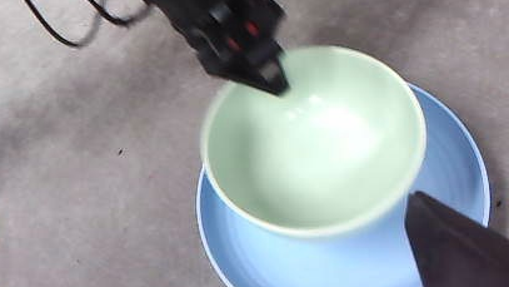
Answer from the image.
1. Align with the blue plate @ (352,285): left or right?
Right.
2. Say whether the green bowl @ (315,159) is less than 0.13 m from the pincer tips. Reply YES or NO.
NO.
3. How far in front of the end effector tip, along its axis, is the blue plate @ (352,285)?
Roughly 19.6 cm.
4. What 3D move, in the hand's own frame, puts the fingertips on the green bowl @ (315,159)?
7.8 cm right, then 11.8 cm down, then 22.9 cm forward.
